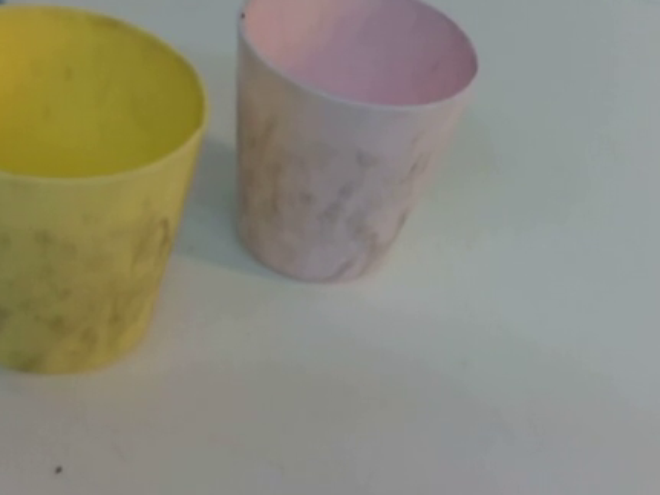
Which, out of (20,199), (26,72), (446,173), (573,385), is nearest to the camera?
(20,199)

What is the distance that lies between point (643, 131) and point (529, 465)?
10.58 inches

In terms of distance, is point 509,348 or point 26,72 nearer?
point 26,72

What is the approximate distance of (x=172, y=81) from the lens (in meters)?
0.307

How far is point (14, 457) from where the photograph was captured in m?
0.304

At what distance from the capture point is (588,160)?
0.501 metres

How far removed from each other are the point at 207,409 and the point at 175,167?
0.334 feet

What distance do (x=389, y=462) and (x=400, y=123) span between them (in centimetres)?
12.0

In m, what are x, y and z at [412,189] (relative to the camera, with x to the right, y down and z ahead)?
(0.032, -0.022, 0.356)

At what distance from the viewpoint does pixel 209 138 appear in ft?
1.484

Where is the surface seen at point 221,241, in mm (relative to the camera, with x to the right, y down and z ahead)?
(-46, -3, 398)

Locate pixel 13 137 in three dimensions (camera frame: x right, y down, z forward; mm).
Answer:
(-107, -37, 323)

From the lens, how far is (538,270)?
1.390ft

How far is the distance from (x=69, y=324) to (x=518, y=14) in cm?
41.6

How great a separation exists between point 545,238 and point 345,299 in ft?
0.380

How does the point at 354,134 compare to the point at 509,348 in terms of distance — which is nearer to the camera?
the point at 354,134

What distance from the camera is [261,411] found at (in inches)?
13.21

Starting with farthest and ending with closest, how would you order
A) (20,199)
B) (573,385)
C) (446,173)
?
(446,173) > (573,385) > (20,199)

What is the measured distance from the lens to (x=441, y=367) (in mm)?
368

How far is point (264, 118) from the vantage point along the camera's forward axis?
328 millimetres

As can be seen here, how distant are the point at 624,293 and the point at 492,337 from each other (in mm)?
79

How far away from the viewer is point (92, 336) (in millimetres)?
317

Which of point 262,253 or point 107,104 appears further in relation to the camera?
point 262,253
